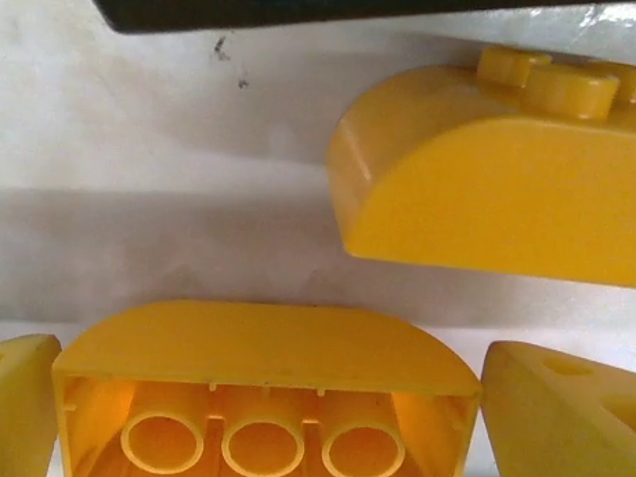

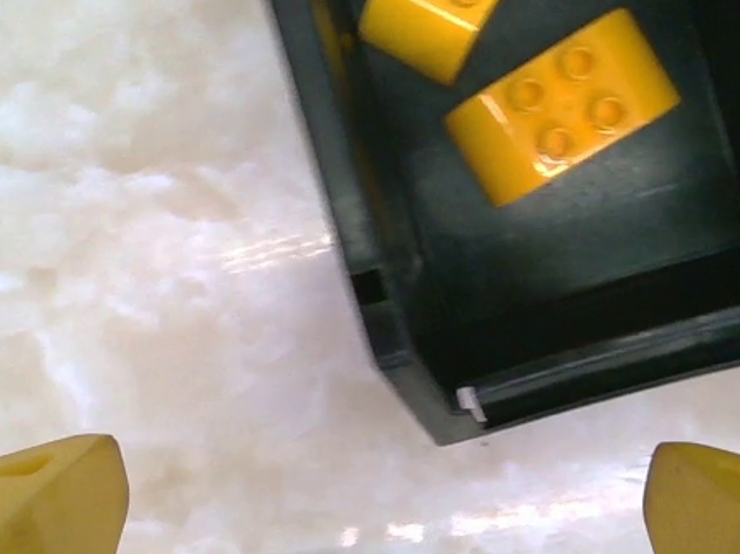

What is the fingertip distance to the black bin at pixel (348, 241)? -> Around 0.054 metres.
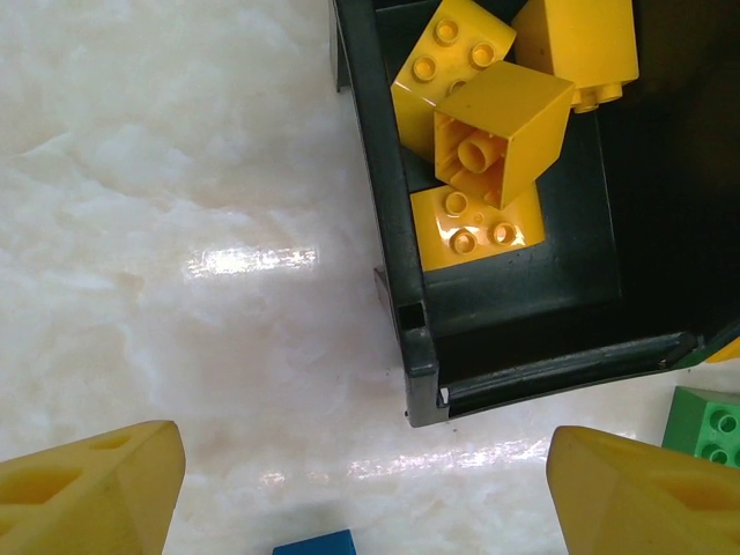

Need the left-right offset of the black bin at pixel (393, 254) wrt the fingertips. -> Right by 0.007 metres.
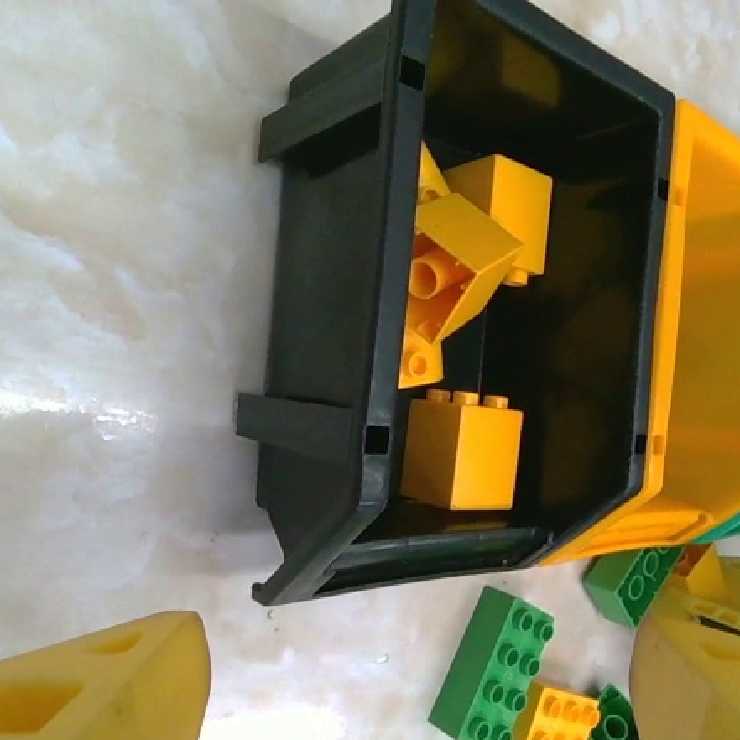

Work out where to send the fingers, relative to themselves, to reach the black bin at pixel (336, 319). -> Left by 0.023 metres, up by 0.014 metres and forward by 0.106 metres.
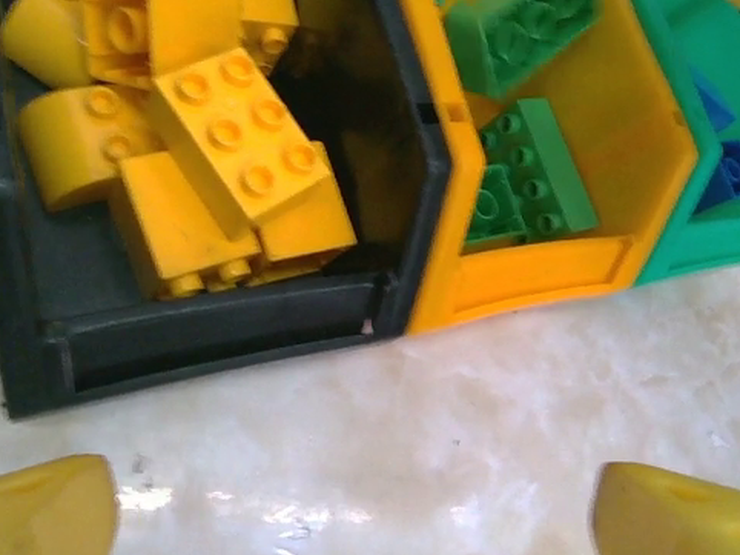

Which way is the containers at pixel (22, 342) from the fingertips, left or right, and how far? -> Left by 0.078 metres.
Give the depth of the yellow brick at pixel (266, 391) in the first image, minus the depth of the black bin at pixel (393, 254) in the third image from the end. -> -0.039 metres.
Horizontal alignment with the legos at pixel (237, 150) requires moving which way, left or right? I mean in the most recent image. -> Left.
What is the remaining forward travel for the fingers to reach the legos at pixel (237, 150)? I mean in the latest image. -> Around 0.101 metres.
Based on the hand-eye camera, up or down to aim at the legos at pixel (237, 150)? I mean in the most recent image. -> Up.
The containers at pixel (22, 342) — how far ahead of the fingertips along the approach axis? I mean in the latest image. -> Around 0.050 metres.
